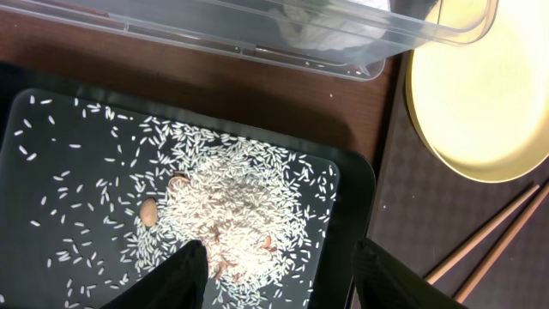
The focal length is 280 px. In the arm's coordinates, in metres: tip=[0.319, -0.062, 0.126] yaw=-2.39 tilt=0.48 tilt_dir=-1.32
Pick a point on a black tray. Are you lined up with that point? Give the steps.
Black tray: pixel (347, 227)
Where the gripper would land: (236, 190)
Offset right in the picture ≈ 0.093 m
Offset up in the picture ≈ -0.032 m
Picture right, in the arm's axes = (cos(yaw), sin(yaw)) = (cos(-2.39), sin(-2.39)) = (-0.731, -0.683)
Picture up, in the arm's axes = (-sin(yaw), cos(yaw)) = (0.683, -0.731)
Move = offset right × picture right + offset up × picture up = 0.093 × (-0.731, -0.683) + (-0.032) × (0.683, -0.731) = (-0.090, -0.040) m
New position = tip + move = (0.319, -0.062) + (-0.090, -0.040) = (0.229, -0.102) m
Distance to move = √((-0.090)² + (-0.040)²) = 0.098 m
Lined up (within 0.02 m)? 0.098 ≥ 0.02, so no
